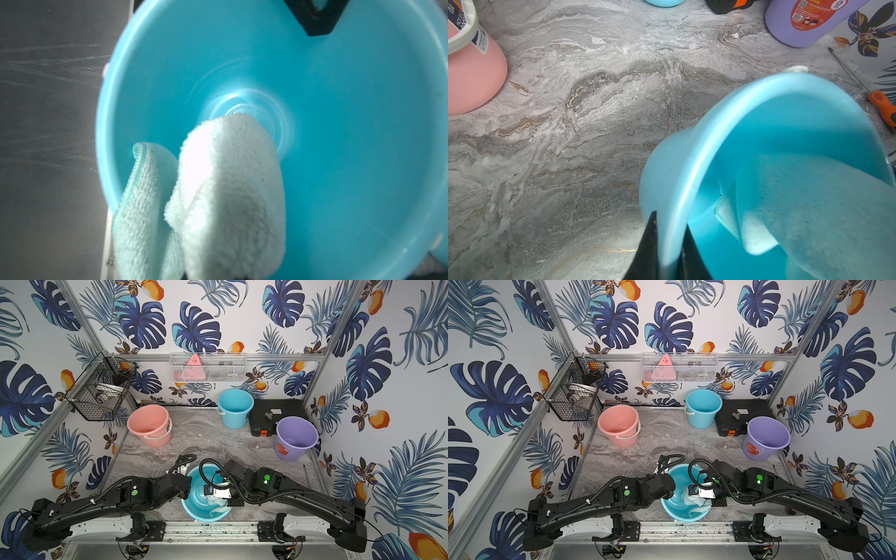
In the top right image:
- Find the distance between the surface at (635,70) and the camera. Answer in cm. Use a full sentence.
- In this image, the depth of the surface at (635,70) is roughly 31.3 centimetres.
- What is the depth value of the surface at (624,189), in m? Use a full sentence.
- From the lens, the surface at (624,189) is about 0.254 metres away.
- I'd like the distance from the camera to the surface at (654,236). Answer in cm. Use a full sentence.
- The distance from the camera to the surface at (654,236) is 7.1 centimetres.
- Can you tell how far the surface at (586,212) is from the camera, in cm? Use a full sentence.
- The distance between the lens and the surface at (586,212) is 24.0 centimetres.
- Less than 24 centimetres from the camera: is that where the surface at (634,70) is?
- no
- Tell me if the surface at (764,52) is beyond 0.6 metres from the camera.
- no
